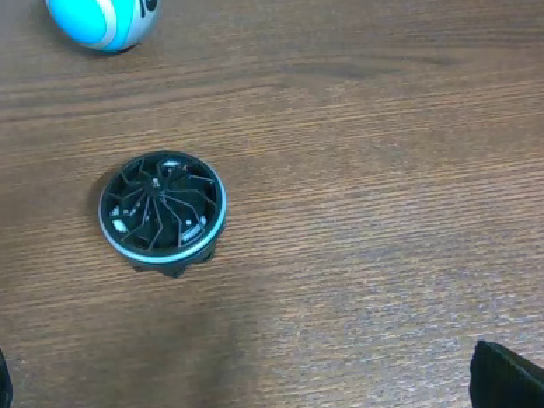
In camera coordinates, the point at (x=146, y=41) has a depth of twenty-six centimetres.
Judging by eye, the point at (x=136, y=365) is seventeen centimetres from the camera.
Judging by eye, the point at (x=185, y=188) is nineteen centimetres from the camera.
The straight-line distance between the point at (x=515, y=380) and the point at (x=513, y=328) is twelve centimetres.
